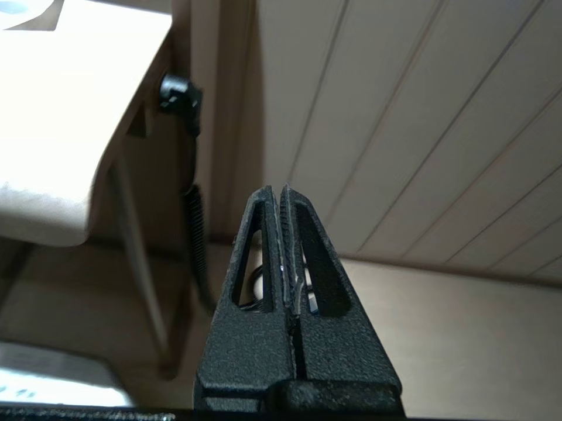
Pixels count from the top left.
Input: How far back from the lens is point (437, 68)?
Output: 59.0 cm.
Input: How far back from the lens is point (290, 81)?
Output: 61.7 cm.
Input: How far back from the lens is point (127, 21)?
Output: 35.1 cm.
Input: How far back from the lens is point (484, 52)?
Output: 57.6 cm.
Input: How far back from the lens is point (454, 83)?
Output: 61.2 cm.
Input: How far back from the lens is point (155, 37)?
Output: 35.1 cm.
Input: Check whether the distance from the camera to point (458, 54) exceeds 140 cm. (yes/no)
Output: No.
Input: Length of the straight line joining point (484, 52) and point (458, 54)?
Output: 3.7 cm.
